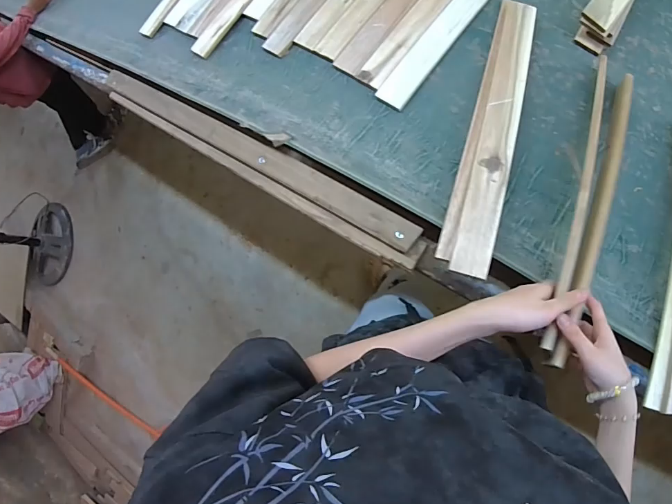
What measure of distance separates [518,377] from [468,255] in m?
0.151

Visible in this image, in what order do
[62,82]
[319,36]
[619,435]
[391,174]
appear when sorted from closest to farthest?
[619,435] < [391,174] < [319,36] < [62,82]

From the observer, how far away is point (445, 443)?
191 mm

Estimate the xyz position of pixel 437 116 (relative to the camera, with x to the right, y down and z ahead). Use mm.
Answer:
(142, -196, 575)

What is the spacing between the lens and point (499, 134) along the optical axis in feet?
1.590

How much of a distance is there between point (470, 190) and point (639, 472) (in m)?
1.358

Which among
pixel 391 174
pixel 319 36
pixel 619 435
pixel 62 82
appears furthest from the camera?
pixel 62 82

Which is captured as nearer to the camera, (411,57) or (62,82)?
(411,57)

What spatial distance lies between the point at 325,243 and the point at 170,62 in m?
0.814

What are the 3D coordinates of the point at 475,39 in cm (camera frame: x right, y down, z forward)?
(20.2, -32.6, 56.3)

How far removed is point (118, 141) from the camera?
169.4 centimetres

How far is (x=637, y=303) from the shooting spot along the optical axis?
455 millimetres

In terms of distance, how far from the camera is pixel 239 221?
4.947 feet

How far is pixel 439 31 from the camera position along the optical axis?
0.560 m

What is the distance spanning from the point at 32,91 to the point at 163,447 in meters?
1.397

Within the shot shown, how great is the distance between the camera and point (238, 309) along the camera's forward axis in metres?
1.467

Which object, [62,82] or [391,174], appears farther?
[62,82]

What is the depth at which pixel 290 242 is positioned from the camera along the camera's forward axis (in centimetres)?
143.1

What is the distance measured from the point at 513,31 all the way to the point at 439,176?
0.805 feet

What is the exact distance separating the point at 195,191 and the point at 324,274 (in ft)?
2.072

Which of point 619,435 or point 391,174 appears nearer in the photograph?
point 619,435

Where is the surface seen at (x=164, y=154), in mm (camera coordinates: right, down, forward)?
(-713, -396, 1619)

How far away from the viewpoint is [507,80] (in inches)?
19.57
